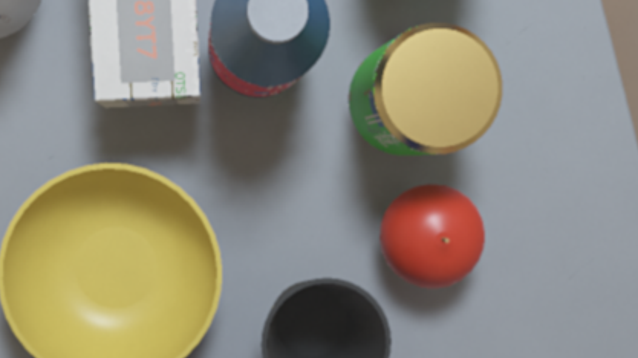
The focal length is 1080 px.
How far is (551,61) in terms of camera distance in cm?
72.9

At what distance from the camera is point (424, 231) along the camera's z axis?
0.66 metres

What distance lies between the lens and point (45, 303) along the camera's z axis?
0.68 metres

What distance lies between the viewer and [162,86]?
623 millimetres

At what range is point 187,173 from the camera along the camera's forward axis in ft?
2.31

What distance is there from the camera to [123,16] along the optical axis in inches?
24.41

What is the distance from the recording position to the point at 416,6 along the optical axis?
2.357ft

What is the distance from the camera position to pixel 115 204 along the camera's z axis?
68.9 centimetres

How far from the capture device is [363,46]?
715mm
